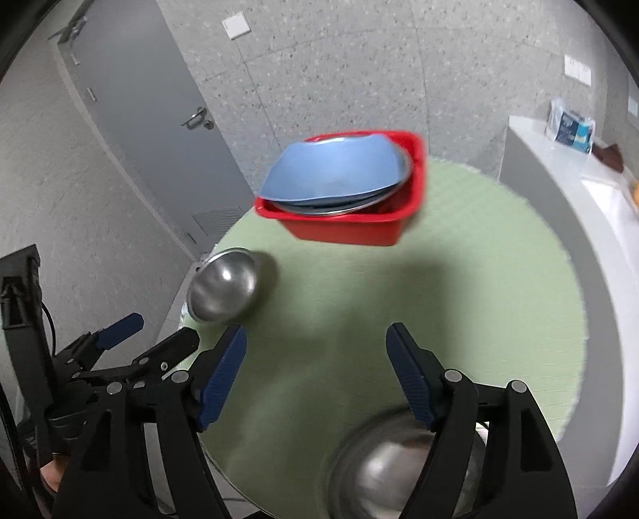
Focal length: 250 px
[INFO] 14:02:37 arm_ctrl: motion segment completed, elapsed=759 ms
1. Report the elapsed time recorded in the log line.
759 ms
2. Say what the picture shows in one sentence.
Black gripper jaws with blue pads reach over a light green table holding metal bowls and a red tub with a blue dish on top.
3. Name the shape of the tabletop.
Round
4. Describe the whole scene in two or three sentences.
A wide-angle view looks across a round, pale green table with two shiny metal bowls and a red plastic tub stacked with dishes, including a blue one. Black gripper parts with blue pads fill the lower part of the view. Behind the table are speckled grey walls, a closed grey door and a white counter with a few items on it.
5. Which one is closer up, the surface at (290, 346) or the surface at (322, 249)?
In the depth comparison of the surface at (290, 346) and the surface at (322, 249), the closer one is the surface at (290, 346).
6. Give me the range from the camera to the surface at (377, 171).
Measured from the camera, the surface at (377, 171) is 29.1 centimeters away.
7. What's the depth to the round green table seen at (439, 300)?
Relative to the camera, the round green table seen at (439, 300) sits at a depth of 25.3 centimeters.
